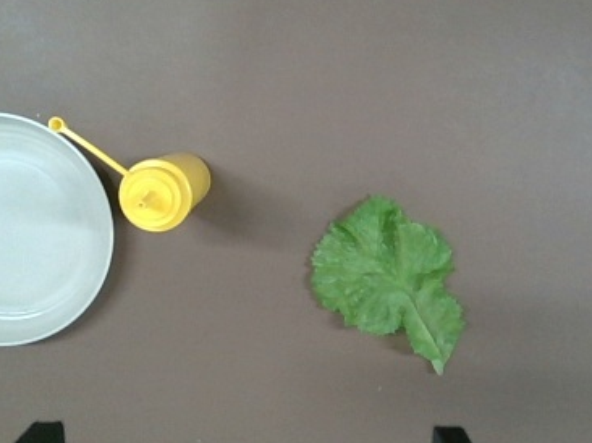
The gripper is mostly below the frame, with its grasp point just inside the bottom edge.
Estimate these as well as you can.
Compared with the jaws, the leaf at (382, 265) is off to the right.
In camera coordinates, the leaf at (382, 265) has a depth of 55.4 cm.
